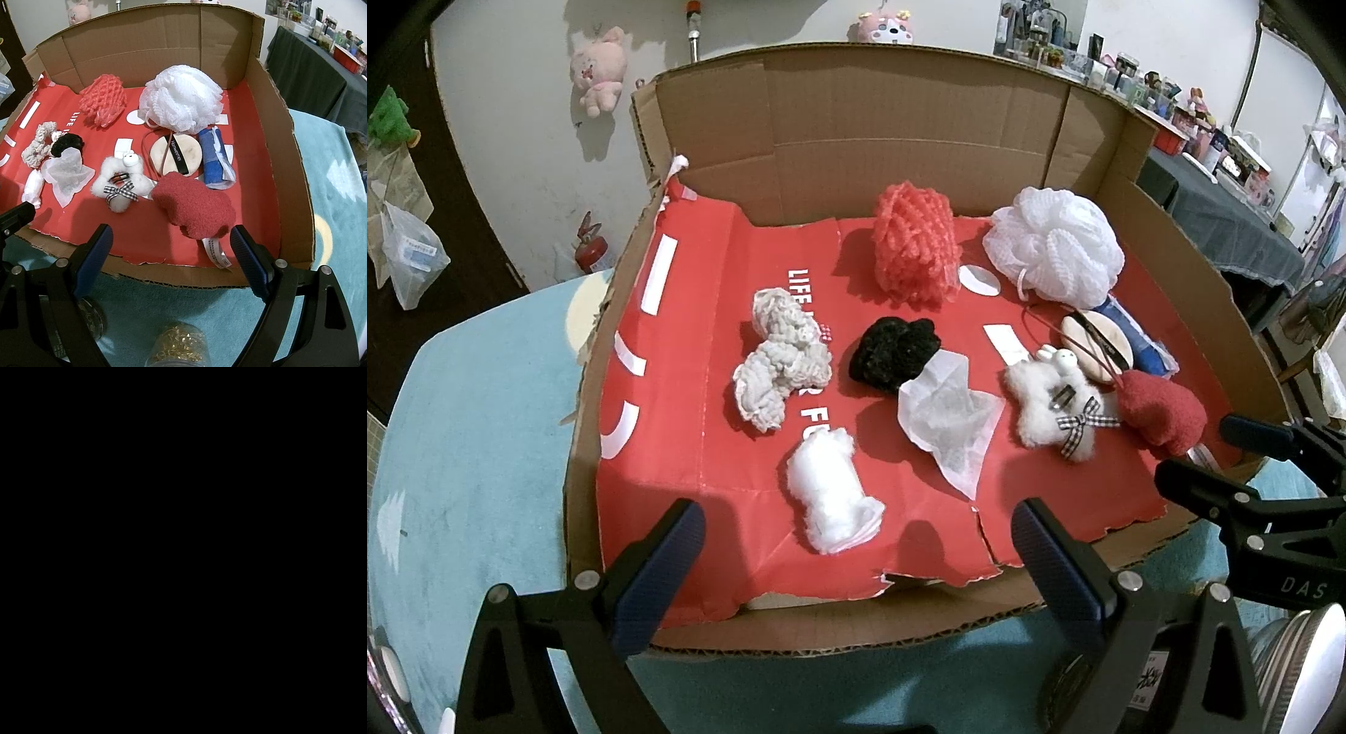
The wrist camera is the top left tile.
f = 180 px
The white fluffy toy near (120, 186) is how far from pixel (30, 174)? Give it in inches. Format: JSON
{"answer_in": 5.1}
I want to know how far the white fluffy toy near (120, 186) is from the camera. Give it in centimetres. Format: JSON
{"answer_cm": 15.7}
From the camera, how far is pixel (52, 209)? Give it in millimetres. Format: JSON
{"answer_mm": 155}
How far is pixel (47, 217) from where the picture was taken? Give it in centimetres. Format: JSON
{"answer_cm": 15.0}
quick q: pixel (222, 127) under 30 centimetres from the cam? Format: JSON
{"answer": true}
